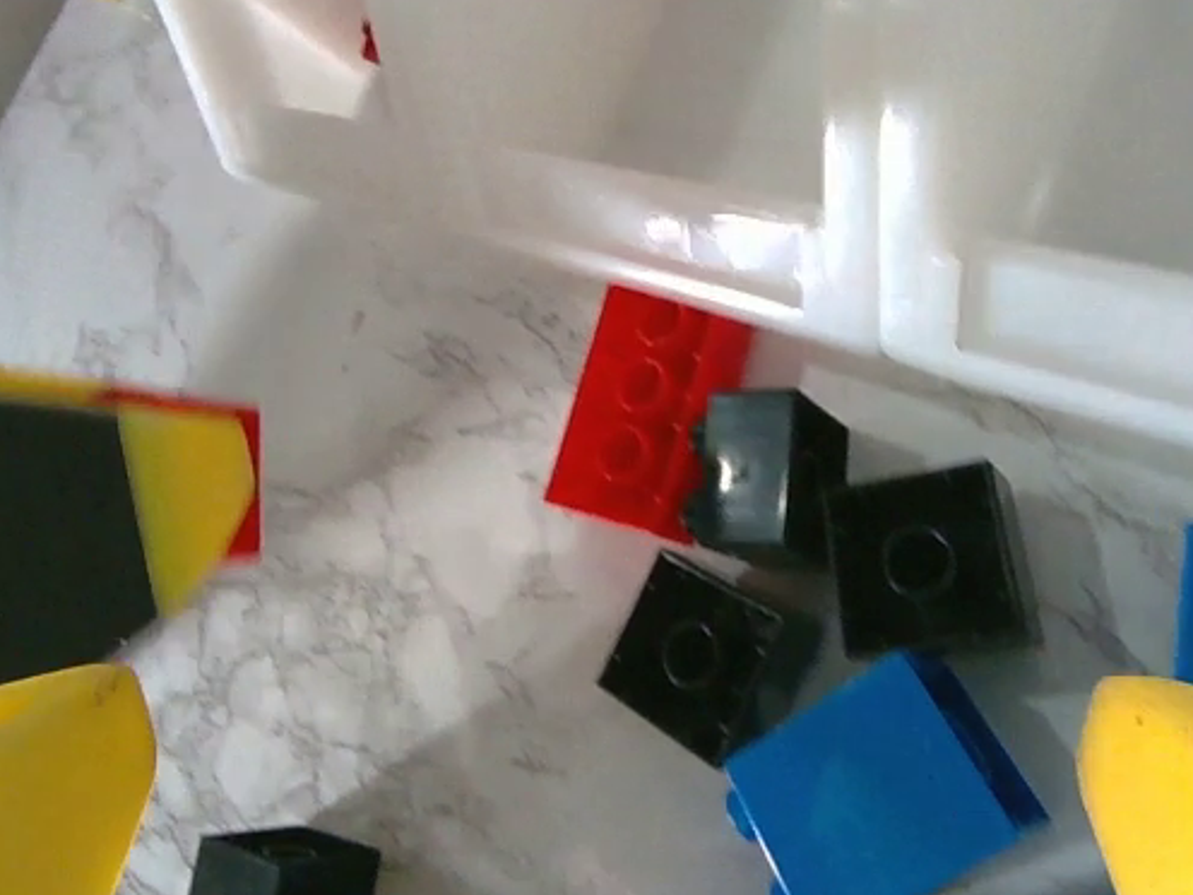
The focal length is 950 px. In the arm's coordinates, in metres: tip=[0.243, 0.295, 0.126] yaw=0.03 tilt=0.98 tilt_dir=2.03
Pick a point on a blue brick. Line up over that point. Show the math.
Blue brick: pixel (876, 783)
Spot straight below the gripper: (876, 746)
Gap right in the image ≈ -0.001 m
Gap up in the image ≈ -0.005 m
Image right, in the arm's axes = (cos(yaw), sin(yaw)) = (cos(0.03), sin(0.03)) = (1.000, 0.030)
Image up, in the arm's axes = (-sin(yaw), cos(yaw)) = (-0.030, 1.000)
Move = gap right × image right + gap up × image up = -0.001 × (1.000, 0.030) + (-0.005) × (-0.030, 1.000) = (-0.001, -0.005) m
Goal = tip + move = (0.243, 0.295) + (-0.001, -0.005) = (0.242, 0.290) m
Length of the move = √((-0.001)² + (-0.005)²) = 0.005 m
Already lined up (within 0.02 m)? 0.005 < 0.02, so yes
